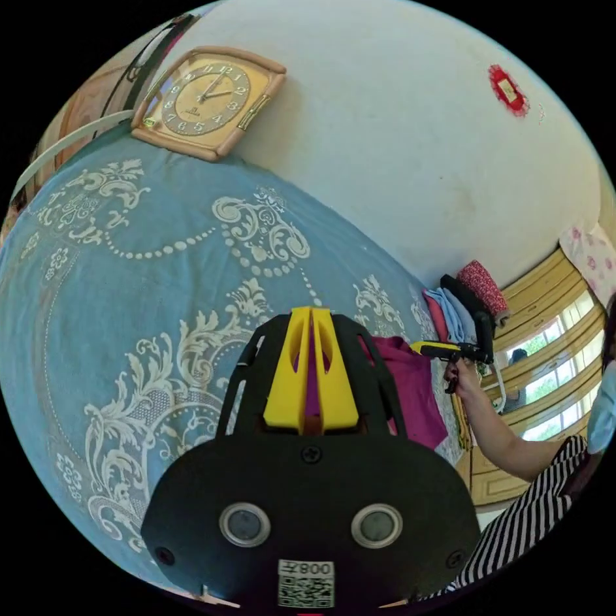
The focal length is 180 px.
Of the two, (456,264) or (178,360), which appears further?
(456,264)

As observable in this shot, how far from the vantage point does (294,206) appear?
2.007 ft

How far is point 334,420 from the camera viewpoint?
0.197ft

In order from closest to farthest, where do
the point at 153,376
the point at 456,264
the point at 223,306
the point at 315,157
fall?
the point at 153,376 → the point at 223,306 → the point at 315,157 → the point at 456,264

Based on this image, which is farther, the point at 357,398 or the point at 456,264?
the point at 456,264

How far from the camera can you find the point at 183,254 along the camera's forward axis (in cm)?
29.1

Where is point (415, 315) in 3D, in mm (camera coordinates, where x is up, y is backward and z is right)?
(-35, -845, 549)

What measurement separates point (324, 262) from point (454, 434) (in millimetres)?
999

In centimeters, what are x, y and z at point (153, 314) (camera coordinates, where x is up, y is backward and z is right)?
(-0.7, -21.8, -23.1)

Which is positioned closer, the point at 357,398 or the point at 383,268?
the point at 357,398

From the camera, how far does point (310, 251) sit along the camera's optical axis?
1.743 feet

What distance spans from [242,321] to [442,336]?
3.724 feet

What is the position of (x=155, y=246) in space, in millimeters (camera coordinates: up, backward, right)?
(116, -258, -281)

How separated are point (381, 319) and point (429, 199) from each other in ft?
2.362

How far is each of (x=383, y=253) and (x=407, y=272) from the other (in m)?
0.297

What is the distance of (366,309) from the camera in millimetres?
568

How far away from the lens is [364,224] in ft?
2.886

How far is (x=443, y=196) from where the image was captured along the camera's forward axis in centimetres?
70.1

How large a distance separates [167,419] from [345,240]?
765 mm

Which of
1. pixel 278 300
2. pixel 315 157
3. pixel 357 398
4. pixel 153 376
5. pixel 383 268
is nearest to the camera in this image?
pixel 357 398

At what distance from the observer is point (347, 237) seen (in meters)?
0.743

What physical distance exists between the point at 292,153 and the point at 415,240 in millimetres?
819

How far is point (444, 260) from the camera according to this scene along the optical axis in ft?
3.475
